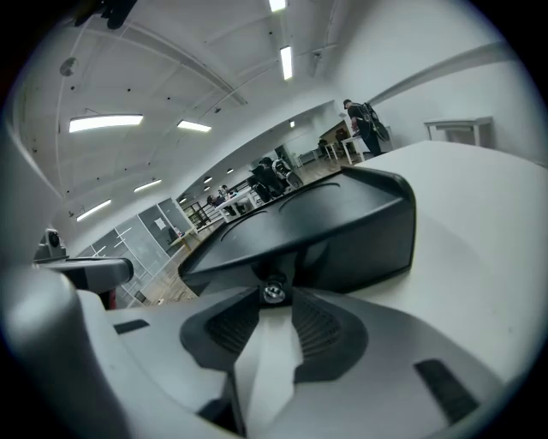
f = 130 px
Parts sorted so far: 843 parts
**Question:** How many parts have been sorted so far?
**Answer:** 843 parts

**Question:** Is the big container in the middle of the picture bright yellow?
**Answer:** No, it is black.

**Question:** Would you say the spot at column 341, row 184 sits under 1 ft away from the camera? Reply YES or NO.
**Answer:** YES

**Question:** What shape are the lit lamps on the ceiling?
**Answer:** They are long, thin rectangles.

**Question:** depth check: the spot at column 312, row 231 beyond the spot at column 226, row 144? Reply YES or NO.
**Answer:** NO

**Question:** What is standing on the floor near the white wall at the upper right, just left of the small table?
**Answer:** A person in dark clothes

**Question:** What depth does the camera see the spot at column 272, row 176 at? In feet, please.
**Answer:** 8.3

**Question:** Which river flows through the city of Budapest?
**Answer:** The Danube flows through Budapest.

